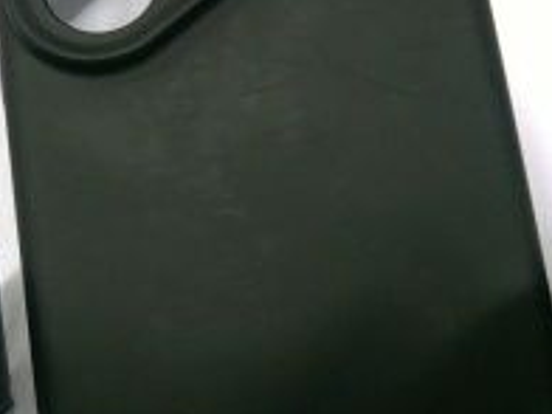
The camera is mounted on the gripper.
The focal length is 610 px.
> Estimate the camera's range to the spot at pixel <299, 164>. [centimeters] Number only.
8.7
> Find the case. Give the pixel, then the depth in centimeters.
<280, 114>, 8.9cm
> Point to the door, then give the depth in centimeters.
No door visible
